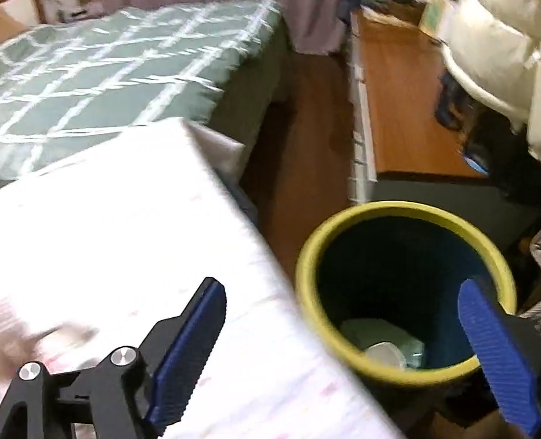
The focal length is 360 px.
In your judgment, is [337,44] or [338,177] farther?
[337,44]

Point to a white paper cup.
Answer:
(388,353)

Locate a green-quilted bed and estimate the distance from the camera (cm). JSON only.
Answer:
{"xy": [80, 83], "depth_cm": 114.7}

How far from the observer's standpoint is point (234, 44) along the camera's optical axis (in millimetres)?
1229

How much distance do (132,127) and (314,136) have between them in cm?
128.8

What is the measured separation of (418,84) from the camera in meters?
0.979

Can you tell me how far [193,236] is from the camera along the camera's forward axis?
33.8cm

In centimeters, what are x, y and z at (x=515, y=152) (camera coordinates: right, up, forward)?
(36.1, 9.6, 43.1)

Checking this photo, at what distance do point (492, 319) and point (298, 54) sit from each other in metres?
3.037

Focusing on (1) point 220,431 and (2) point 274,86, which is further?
(2) point 274,86

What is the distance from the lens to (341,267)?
17.05 inches

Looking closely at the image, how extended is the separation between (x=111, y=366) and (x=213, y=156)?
0.471 m

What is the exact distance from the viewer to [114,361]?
0.080 metres

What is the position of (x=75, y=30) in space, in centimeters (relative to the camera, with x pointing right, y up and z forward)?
(-137.1, 118.7, 186.9)

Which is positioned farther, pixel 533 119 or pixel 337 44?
pixel 337 44

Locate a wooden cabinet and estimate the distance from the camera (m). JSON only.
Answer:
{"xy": [400, 112], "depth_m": 0.849}

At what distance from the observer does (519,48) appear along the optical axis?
31.5cm

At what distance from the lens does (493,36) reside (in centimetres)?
34.5

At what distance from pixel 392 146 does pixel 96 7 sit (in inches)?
129.40

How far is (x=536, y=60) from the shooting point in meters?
0.302

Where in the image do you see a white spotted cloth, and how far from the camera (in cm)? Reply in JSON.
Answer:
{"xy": [121, 228], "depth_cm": 35.0}
